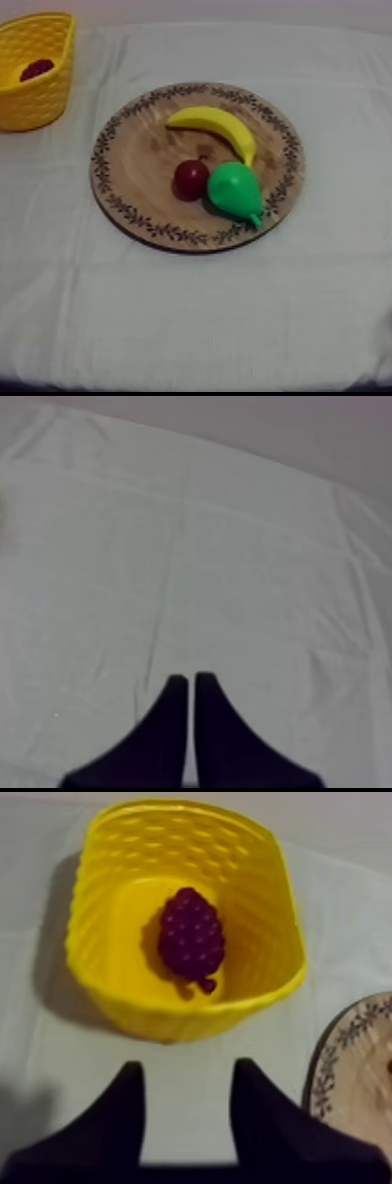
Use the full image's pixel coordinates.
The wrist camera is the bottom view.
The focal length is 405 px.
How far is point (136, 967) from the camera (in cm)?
42.1
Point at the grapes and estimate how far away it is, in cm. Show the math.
Pixel: (191, 934)
Edge pixels: (159, 936), (225, 942)
Size in the image = sqrt((225 - 159)^2 + (942 - 936)^2) = 66 px
True size ≈ 6.9 cm
Distance = focal length * true size / size in the image = 405 * 6.9 / 66 = 42.3 cm
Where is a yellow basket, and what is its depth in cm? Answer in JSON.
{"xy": [140, 1016], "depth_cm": 30.6}
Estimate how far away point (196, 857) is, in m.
0.45
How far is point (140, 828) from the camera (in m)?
0.41
